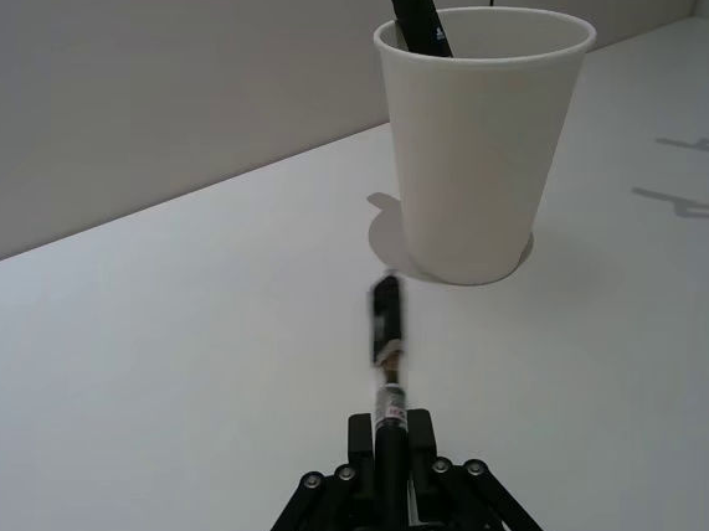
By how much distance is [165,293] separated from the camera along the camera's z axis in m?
0.26

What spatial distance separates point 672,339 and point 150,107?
12.47 inches

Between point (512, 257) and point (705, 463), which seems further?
point (512, 257)

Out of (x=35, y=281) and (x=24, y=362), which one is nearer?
(x=24, y=362)

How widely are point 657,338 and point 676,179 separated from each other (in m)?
0.16

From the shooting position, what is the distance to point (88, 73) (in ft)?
0.93

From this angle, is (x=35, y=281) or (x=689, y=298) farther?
(x=35, y=281)

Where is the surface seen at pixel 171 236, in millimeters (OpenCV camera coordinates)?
(-114, -18, 308)

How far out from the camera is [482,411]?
0.19 metres

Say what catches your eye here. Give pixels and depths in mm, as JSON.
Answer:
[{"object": "pen", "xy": [390, 329], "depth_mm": 226}]

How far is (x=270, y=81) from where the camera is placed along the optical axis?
35.0 cm

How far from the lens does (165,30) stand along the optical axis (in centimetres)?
29.4

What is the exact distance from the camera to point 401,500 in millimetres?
141

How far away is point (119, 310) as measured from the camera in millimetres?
255

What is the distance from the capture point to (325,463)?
17.9 cm

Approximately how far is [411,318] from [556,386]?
0.233 ft

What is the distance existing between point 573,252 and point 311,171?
0.636 feet

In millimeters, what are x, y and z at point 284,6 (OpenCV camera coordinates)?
(-47, -175, 329)
